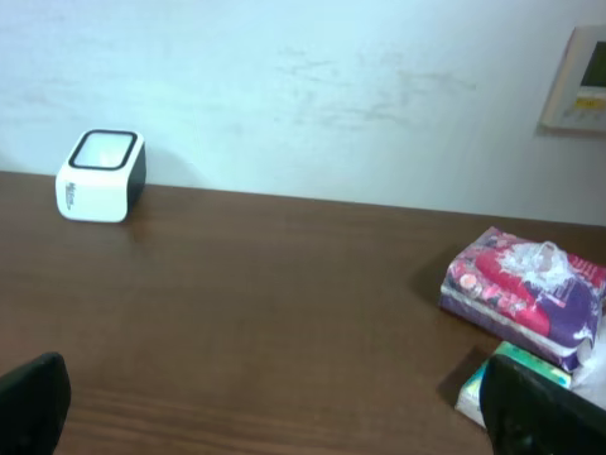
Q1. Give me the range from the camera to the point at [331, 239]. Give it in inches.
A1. 21.0

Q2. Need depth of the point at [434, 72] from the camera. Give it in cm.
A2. 56.2

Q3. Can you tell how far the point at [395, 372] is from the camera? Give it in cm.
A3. 34.7

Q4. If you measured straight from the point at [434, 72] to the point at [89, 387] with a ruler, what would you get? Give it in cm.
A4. 54.0

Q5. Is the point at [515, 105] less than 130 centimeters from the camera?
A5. Yes

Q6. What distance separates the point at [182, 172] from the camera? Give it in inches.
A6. 24.6

